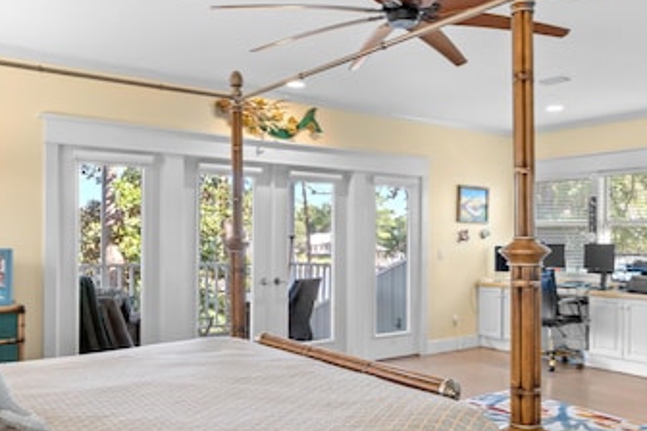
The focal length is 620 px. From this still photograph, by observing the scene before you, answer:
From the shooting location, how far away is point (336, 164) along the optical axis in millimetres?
6075

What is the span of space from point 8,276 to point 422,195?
410 centimetres

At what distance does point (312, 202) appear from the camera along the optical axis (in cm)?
611

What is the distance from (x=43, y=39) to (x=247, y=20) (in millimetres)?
1423

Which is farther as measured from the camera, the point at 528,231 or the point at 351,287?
the point at 351,287

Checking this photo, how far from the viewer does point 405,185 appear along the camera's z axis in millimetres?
6697

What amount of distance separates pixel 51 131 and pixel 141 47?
0.91 metres

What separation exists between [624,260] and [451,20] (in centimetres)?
517

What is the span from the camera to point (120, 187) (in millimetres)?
4942

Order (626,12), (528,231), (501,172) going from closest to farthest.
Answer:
(528,231), (626,12), (501,172)

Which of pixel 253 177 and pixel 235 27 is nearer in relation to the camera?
pixel 235 27

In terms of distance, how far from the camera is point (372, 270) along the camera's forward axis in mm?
6358

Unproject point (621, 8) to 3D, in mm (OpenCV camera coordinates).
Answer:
(1705, -1175, 3567)

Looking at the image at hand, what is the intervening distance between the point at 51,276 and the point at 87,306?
0.36 meters

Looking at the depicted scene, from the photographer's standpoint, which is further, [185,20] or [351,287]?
[351,287]

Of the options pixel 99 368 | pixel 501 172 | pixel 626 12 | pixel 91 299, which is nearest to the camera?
pixel 99 368

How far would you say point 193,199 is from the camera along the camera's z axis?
5.27m

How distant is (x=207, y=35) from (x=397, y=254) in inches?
133

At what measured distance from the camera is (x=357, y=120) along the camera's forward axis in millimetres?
6241

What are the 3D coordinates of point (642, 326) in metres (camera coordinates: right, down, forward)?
(2.97, 1.04, 5.58)

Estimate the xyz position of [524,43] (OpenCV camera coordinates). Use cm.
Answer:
(63, -53, 195)

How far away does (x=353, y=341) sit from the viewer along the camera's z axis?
624cm

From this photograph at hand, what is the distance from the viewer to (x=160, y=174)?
16.7ft
